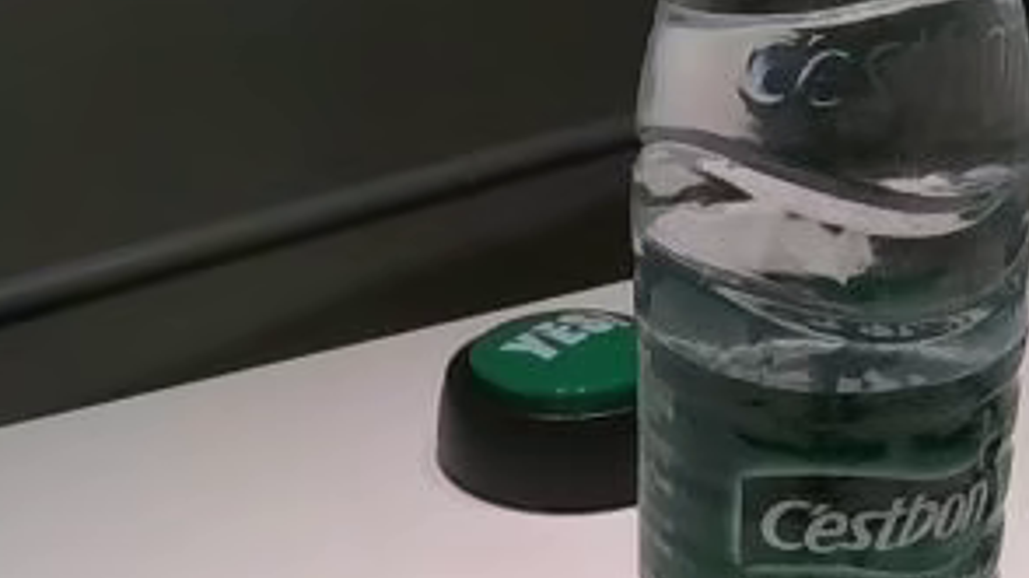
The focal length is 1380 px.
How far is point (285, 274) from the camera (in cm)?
107.3
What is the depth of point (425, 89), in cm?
108.2
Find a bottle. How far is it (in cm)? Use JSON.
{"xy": [838, 96], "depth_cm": 19.5}
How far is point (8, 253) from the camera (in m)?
0.925
